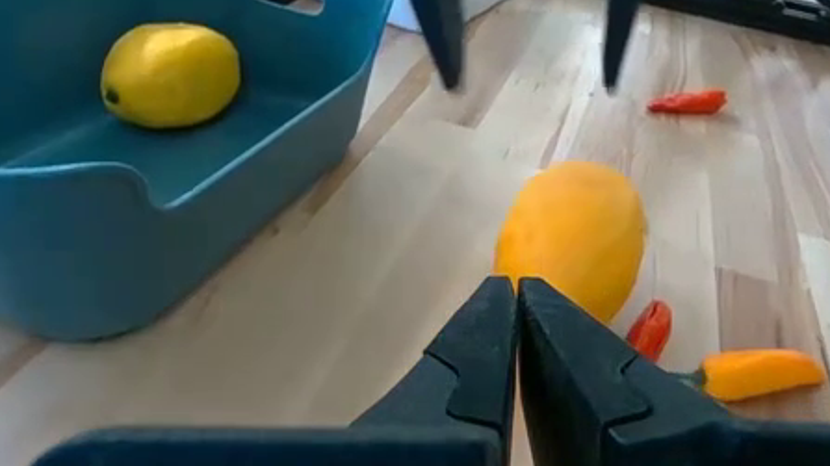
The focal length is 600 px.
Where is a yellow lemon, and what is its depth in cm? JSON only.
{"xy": [175, 69], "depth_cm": 27.8}
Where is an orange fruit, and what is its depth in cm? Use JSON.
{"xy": [572, 234], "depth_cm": 20.4}
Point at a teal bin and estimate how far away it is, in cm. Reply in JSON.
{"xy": [88, 216], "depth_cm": 15.7}
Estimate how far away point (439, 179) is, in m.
0.30
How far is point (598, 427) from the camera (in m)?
0.06
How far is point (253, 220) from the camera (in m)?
0.24
